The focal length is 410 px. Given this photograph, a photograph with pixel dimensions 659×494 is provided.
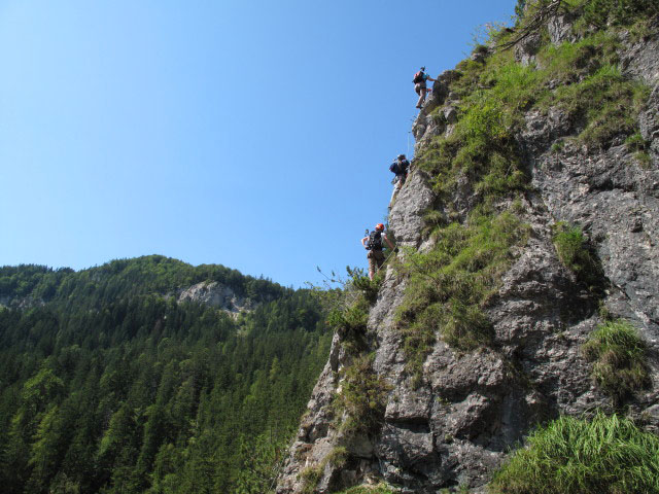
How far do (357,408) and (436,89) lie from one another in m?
12.7

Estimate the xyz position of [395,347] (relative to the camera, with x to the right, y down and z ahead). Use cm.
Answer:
(166, 251, 1024)

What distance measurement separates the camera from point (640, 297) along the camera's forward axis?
7.56 metres

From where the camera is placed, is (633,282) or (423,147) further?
(423,147)

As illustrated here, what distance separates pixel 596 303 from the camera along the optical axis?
8172mm

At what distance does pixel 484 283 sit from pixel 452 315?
1077 mm

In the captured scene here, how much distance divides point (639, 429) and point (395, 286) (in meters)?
6.26

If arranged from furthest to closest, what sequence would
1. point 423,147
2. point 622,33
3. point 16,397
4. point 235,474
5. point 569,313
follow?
point 16,397 → point 235,474 → point 423,147 → point 622,33 → point 569,313

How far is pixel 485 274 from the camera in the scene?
31.7 feet

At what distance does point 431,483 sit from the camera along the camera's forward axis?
8227 millimetres

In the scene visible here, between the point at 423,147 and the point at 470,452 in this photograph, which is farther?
the point at 423,147

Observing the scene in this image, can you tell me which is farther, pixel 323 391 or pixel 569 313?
pixel 323 391

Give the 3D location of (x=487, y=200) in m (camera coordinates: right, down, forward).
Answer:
(4.37, -1.30, 11.31)

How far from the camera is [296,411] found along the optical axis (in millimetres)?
50469

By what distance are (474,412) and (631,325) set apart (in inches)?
129

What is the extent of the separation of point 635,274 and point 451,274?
3.71 meters

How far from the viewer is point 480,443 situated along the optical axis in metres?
7.86

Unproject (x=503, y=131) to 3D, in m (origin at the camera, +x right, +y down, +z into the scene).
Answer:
(5.04, -3.37, 11.89)

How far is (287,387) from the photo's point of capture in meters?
65.9

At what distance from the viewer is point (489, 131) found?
12.3 meters

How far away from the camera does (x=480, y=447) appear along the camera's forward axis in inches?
308

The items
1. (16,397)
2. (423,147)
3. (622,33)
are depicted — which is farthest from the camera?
(16,397)

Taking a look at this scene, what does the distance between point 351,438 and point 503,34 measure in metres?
15.5
